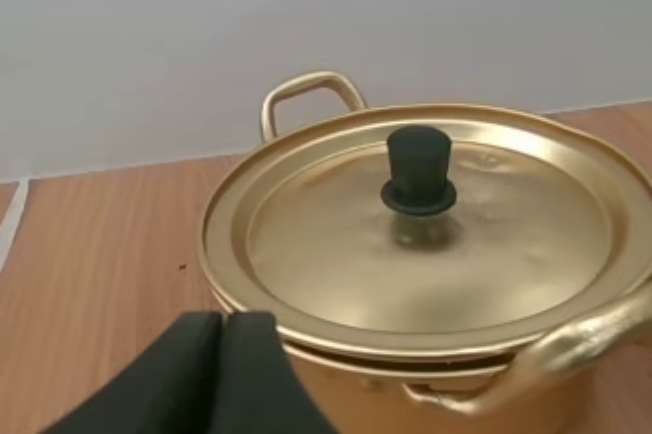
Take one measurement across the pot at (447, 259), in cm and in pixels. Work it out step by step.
Physical span ≈ 18.8 cm
Edges: (285, 82), (586, 401)
Span in the image = √((586 − 285)² + (401 − 82)²) = 439 px
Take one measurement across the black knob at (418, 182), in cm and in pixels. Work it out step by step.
Physical span ≈ 3.3 cm
Edges: (418, 126), (418, 216)
Span in the image = 216 − 126 = 90 px
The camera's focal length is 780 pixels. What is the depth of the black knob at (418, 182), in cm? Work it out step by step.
Depth = focal length × physical span / span in the image = 780 × 3.3 / 90 = 28.6 cm
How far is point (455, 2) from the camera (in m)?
0.470
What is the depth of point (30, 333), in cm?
36.7
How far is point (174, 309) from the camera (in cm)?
37.1
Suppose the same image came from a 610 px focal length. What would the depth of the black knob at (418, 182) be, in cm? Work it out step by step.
Depth = focal length × physical span / span in the image = 610 × 3.3 / 90 = 22.4 cm
